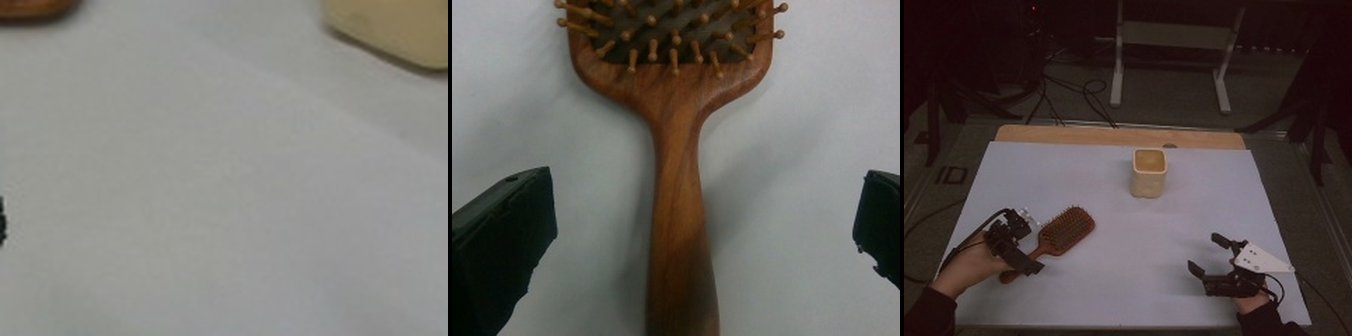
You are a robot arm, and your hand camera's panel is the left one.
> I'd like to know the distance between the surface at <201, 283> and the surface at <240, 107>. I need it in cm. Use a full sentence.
A string stretched from the surface at <201, 283> to the surface at <240, 107> would measure 10 centimetres.
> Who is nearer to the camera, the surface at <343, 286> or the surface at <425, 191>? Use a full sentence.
Depth-wise, of the surface at <343, 286> and the surface at <425, 191>, the nearer is the surface at <343, 286>.
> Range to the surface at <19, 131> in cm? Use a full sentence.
The distance between the camera and the surface at <19, 131> comes out to 27 centimetres.
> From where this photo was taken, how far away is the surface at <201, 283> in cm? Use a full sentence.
From the lens, the surface at <201, 283> is about 21 centimetres away.
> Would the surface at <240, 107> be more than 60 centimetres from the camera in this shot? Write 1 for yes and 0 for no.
0
